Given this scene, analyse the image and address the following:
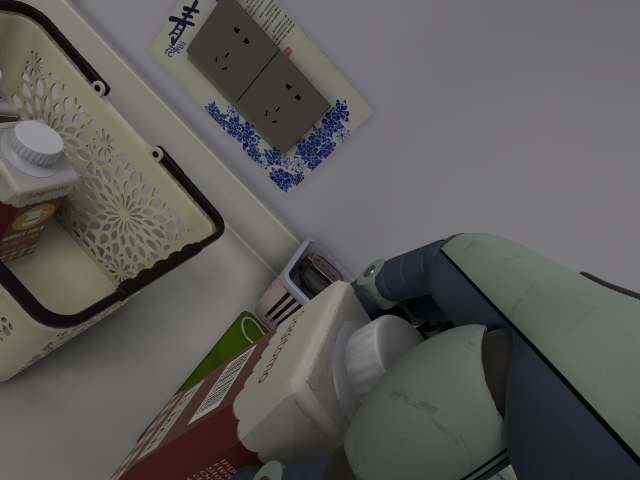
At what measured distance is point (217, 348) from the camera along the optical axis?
1.550ft

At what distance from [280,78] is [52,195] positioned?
0.939 ft

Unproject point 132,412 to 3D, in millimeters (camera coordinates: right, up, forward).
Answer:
(-163, -150, 373)

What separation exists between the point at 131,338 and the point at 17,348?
0.490ft

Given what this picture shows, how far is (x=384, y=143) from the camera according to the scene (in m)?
0.517

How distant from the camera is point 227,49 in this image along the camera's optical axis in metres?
0.510

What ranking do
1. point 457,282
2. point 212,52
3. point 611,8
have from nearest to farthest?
point 457,282
point 611,8
point 212,52

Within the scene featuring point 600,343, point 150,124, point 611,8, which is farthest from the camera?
point 150,124

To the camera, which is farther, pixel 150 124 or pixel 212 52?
pixel 150 124

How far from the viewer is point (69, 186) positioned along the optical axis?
0.334 metres

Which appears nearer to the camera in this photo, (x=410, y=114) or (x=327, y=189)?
(x=410, y=114)

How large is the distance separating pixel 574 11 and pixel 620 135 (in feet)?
0.442

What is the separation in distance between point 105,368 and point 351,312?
324 mm

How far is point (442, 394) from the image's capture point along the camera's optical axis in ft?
0.243

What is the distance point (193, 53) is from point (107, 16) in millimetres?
130

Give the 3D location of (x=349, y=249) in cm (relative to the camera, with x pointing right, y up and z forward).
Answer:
(4.1, -1.3, 59.2)

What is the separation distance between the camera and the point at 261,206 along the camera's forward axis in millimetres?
584

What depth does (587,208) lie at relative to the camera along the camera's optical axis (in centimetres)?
48.6

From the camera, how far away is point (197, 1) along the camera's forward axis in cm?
50.4

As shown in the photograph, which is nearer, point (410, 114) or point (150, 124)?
point (410, 114)

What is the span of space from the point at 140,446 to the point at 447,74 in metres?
0.448

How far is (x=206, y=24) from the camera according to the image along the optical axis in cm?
50.4

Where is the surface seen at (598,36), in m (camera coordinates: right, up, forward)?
(0.271, 0.198, 0.417)
